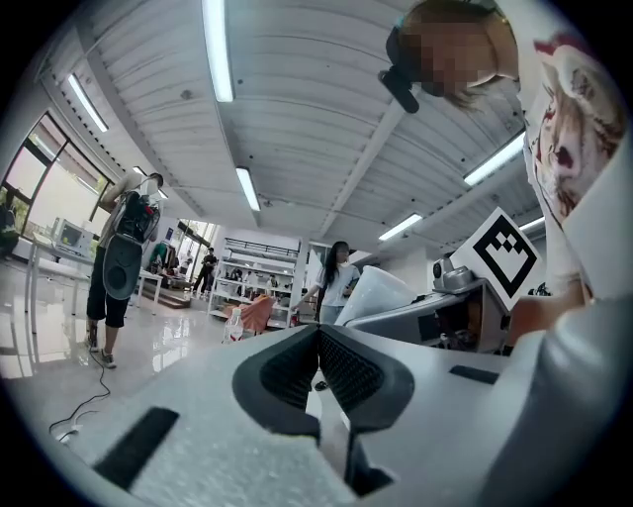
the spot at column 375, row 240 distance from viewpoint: 14.9 feet
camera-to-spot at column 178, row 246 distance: 15.4 feet
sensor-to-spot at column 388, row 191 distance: 8.1 feet
